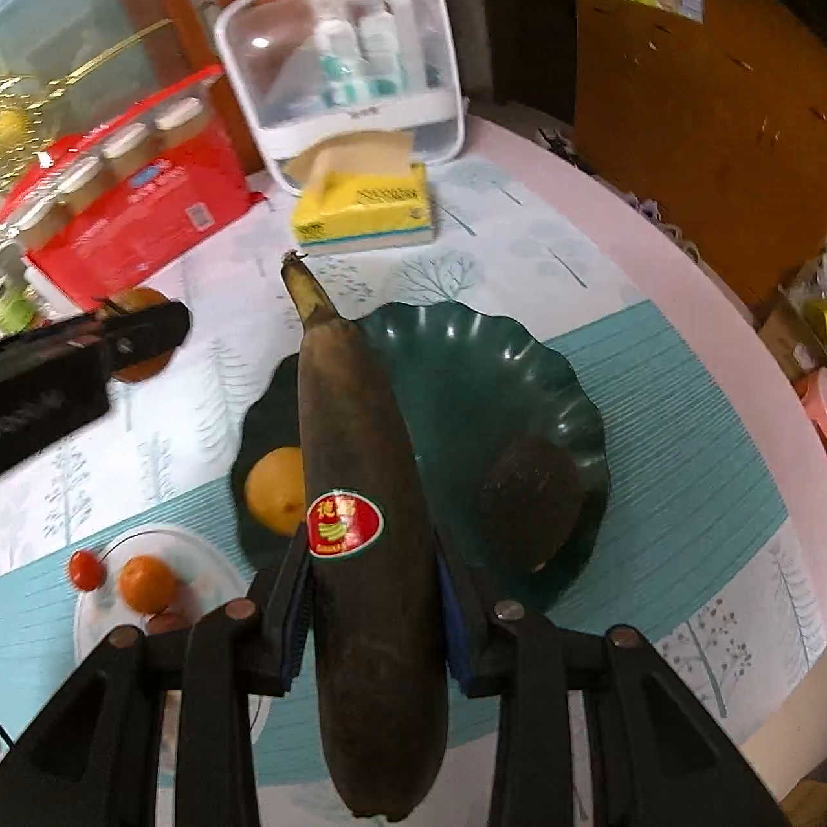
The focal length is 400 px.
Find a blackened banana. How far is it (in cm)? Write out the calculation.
Pixel: (365, 504)
Edges: (310, 539), (430, 529)
Apparent span = √((430 - 310)² + (539 - 529)²) = 120 px
True span ≈ 3.1 cm
Distance from the camera = focal length × true span / apparent span = 400 × 3.1 / 120 = 10.3 cm
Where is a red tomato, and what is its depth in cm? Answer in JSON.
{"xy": [87, 569], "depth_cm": 24.8}
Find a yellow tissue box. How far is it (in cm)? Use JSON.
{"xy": [365, 206], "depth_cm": 32.1}
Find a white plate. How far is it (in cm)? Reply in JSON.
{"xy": [204, 556], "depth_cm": 25.7}
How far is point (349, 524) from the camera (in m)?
0.094
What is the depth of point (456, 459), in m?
0.247
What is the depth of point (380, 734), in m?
0.071
